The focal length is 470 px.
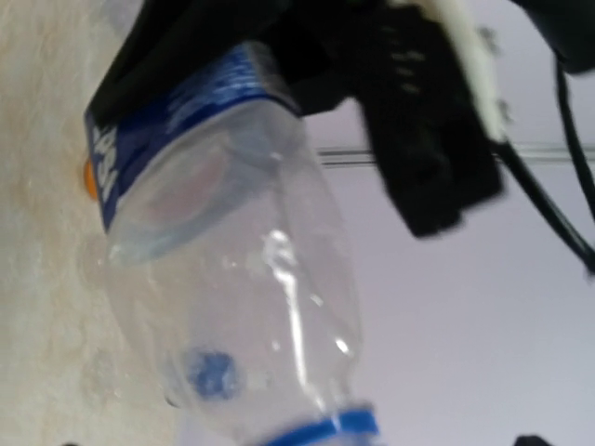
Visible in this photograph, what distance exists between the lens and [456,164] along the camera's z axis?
0.330 feet

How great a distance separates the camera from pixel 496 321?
0.738 m

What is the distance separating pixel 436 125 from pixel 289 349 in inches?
2.20

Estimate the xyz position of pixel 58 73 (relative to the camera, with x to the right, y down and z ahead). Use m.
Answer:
(-0.250, -0.159, 0.462)

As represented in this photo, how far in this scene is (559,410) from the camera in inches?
25.99

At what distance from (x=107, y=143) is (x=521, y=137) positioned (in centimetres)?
83.3

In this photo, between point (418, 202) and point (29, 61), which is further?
point (29, 61)

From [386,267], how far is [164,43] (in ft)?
2.341

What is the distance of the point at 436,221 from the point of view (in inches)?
4.10

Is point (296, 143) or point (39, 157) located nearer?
point (296, 143)

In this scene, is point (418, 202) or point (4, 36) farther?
point (4, 36)

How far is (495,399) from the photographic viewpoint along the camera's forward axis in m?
0.688

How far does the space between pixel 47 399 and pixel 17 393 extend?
0.155ft

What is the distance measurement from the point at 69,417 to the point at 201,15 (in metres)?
0.484

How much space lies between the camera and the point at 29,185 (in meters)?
0.426

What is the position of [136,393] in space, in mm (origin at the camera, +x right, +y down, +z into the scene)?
(-215, 234, 612)

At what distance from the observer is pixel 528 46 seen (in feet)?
2.020

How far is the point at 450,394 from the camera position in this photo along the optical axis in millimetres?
706

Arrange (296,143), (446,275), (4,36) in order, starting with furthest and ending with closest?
(446,275) → (4,36) → (296,143)

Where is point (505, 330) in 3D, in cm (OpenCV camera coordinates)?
(34.8, 17.6, 72.9)

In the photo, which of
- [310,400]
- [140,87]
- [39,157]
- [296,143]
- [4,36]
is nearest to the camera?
[310,400]

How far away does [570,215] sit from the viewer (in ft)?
2.572

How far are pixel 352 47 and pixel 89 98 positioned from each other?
49.6cm
